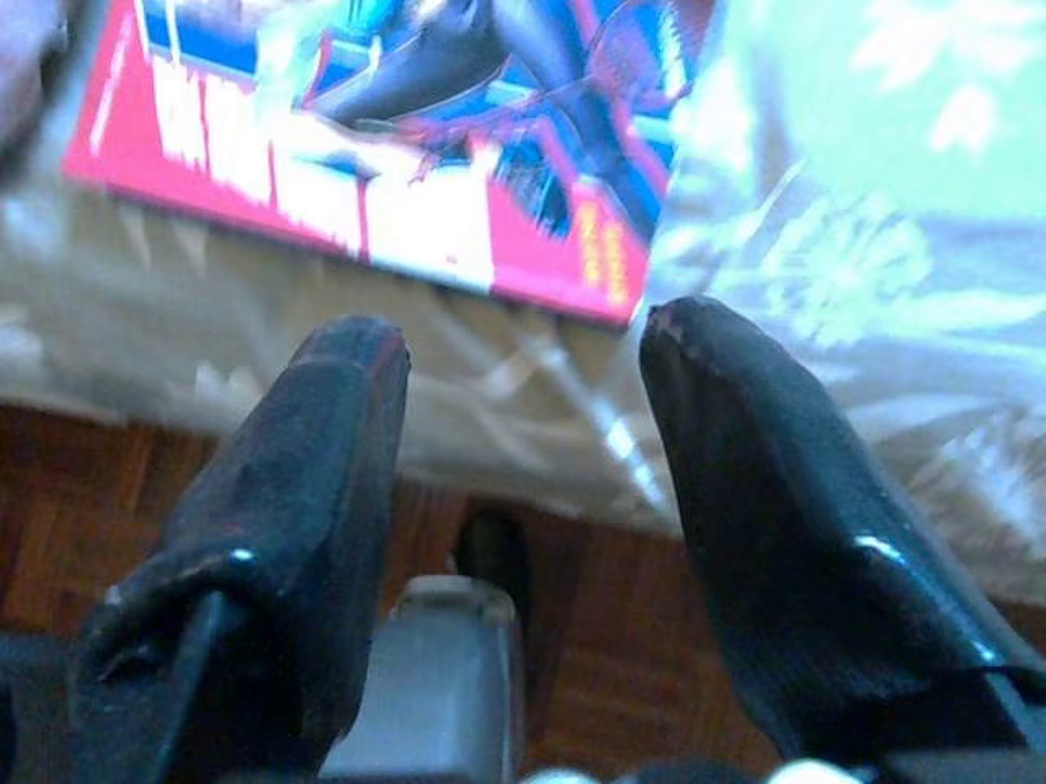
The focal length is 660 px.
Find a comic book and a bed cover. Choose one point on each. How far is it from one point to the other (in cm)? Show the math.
Comic book: at (478, 146), depth ≈ 22.1 cm
Bed cover: at (858, 195), depth ≈ 24.1 cm
Gap across the image ≈ 14.0 cm
Depth gap = 24.1 − 22.1 = 2.0 cm
Total distance = √(gap across the image² + depth gap²) = √(14.0² + 2.0²) = 14.1 cm
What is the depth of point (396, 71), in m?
0.222
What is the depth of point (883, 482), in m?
0.059
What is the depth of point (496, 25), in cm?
22.1
